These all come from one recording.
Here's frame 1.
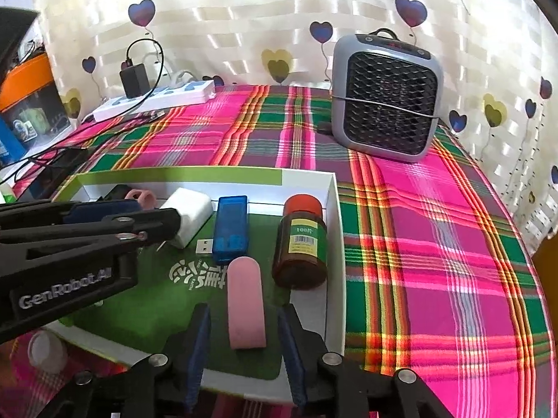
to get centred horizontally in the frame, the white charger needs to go right.
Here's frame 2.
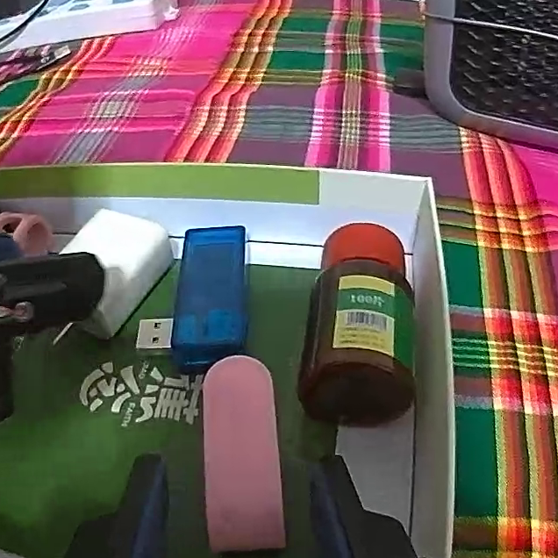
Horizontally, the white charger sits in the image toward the left.
